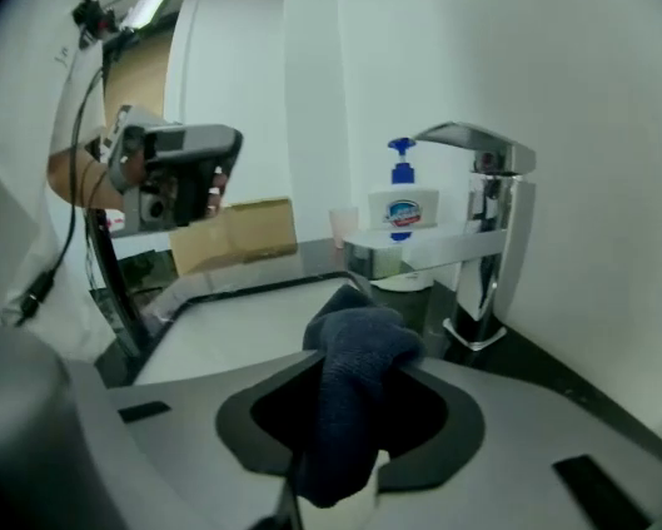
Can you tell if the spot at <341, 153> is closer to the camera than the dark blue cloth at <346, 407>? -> no
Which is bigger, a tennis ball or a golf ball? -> A tennis ball is bigger than a golf ball.
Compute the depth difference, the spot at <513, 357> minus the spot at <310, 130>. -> -40.7 cm
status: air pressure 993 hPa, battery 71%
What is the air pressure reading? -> The air pressure reading is 993 hPa.
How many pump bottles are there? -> Just one
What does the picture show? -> A gripper holds a dark blue cloth near a sink with a chrome faucet and a pump bottle, while a hand holds a grey device on the left.
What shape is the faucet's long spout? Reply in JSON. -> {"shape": "flat and rectangular"}
